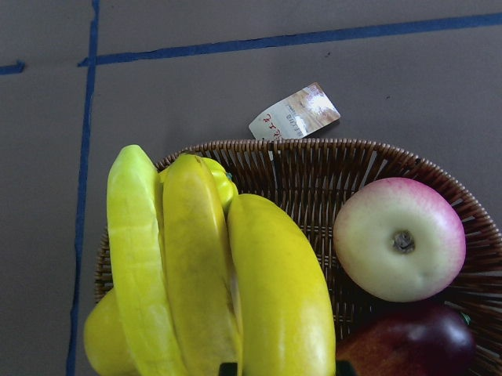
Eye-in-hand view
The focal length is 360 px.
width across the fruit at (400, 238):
3.1 in.
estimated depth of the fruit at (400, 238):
8.6 in.
